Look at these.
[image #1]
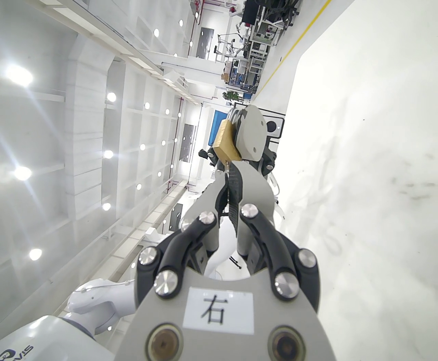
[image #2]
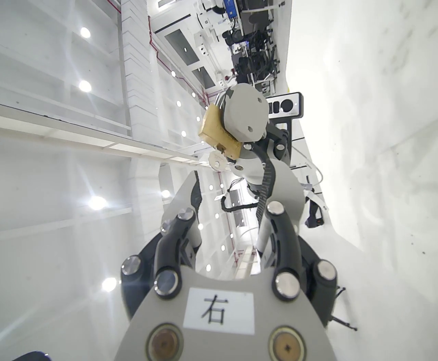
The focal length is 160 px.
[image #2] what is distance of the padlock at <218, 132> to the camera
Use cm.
14 cm
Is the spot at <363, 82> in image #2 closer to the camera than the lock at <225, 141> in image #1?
No
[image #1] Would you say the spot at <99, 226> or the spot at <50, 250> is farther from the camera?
The spot at <99, 226>
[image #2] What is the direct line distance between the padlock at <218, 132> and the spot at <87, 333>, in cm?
442 cm
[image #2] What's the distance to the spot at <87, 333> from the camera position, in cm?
250 cm
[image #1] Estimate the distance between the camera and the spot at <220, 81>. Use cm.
529 cm
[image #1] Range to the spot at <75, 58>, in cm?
271 cm
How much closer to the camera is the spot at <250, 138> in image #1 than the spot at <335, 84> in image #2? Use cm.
13 cm
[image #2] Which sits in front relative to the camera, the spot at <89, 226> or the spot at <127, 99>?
The spot at <89, 226>
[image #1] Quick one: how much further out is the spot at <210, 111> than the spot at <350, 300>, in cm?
630 cm
